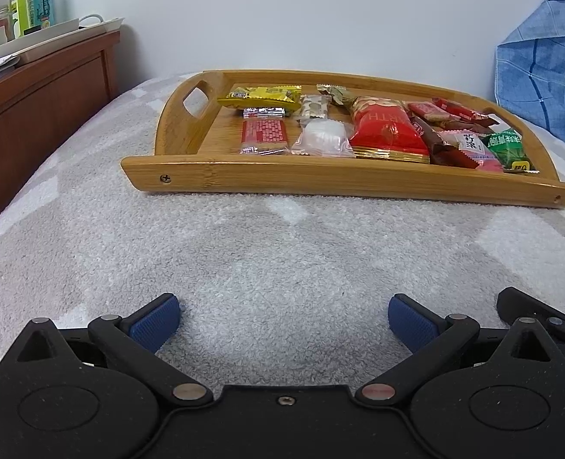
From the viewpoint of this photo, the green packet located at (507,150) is 23 cm away.
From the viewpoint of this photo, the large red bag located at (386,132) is 22 cm away.
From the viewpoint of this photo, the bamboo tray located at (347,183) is 21 cm away.
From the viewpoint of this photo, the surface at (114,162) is 26 cm away.
